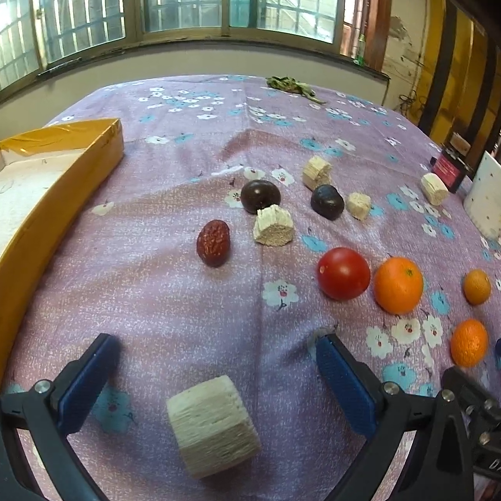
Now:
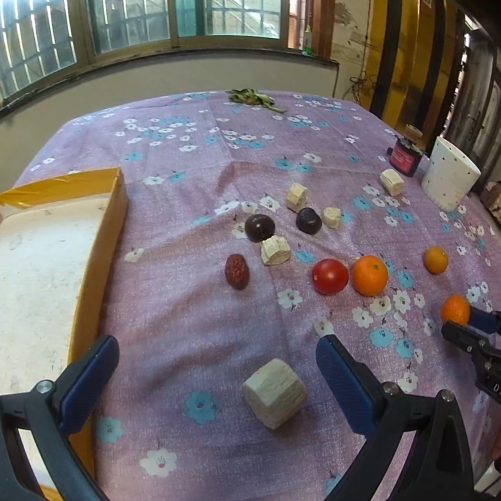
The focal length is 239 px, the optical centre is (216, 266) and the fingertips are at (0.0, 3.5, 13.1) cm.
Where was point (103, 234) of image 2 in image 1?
[69, 178]
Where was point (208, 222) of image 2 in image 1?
[197, 182]
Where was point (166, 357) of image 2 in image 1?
[91, 332]
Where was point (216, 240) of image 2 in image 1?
[202, 204]
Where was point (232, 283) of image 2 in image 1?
[203, 257]
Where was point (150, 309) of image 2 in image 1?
[95, 269]
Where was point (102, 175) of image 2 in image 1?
[98, 125]
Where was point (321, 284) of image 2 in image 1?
[329, 282]
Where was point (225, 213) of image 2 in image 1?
[221, 175]
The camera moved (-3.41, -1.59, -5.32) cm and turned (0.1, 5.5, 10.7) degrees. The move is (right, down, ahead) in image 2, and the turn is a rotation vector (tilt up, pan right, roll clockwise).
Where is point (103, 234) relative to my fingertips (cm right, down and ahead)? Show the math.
In image 1: (69, 178)
Lens distortion: too large to triangulate
Depth: about 18.5 cm
Right of the camera: about -9.6 cm
Down from the camera: about -2.8 cm
Offset = (right, down, depth) - fingertips = (-9.6, -2.8, 18.5) - (0.0, 3.5, 13.1) = (-9.6, -6.3, 5.4) cm
Between the fingers? no
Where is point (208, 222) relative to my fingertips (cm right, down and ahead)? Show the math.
In image 1: (197, 182)
Lens distortion: small
Corrected for the turn = (197, 182) rotated by (-0.1, -5.5, -10.7) degrees = (158, 188)
Disparity in x = 158 - 208 = -50 px
Pixels from centre = 158 - 216 = -58 px
Depth = (focal length * move right - pixels from centre * move ahead) / disparity = (239 * (-3.41) - (-58) * (-5.32)) / (-50) = (-814.99 - 308.56) / (-50) = -1123.55 / (-50) = 22.5 cm
Right of the camera = (x - centre x) * depth / focal length = (208 - 216) * 22.5 / 239 = -0.8 cm
Down from the camera = (y - centre y) * depth / focal length = (222 - 266) * 22.5 / 239 = -4.1 cm
Offset = (right, down, depth) - fingertips = (-0.8, -4.1, 22.5) - (0.0, 3.5, 13.1) = (-0.8, -7.6, 9.4) cm
Between the fingers? no
